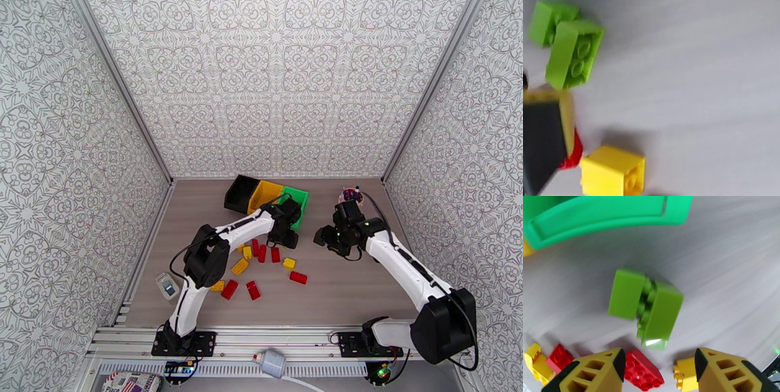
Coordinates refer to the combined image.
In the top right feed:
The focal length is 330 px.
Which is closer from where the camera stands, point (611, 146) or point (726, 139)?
point (726, 139)

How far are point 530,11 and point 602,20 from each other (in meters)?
0.085

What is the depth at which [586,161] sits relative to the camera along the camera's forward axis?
24.0 centimetres

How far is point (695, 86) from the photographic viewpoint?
218 mm

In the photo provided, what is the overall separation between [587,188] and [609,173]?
0.098ft

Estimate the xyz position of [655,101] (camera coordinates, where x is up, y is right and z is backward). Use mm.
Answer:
(-2, 3, -236)

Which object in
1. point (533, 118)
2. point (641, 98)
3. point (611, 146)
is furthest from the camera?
point (611, 146)

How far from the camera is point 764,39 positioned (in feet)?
0.619

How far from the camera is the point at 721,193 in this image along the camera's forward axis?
0.227m

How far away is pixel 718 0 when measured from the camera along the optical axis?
0.646 ft

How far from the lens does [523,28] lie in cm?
28.8

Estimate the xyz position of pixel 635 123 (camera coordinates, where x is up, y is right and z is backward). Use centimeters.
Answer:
(-1.9, -1.2, -24.9)

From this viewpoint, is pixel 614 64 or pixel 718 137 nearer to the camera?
pixel 718 137

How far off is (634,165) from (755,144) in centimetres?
8.8

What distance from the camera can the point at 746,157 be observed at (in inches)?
8.34

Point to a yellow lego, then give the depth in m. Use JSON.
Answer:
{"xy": [611, 175], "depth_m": 0.230}

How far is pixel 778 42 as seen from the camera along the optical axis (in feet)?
0.607

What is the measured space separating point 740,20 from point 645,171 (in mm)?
135
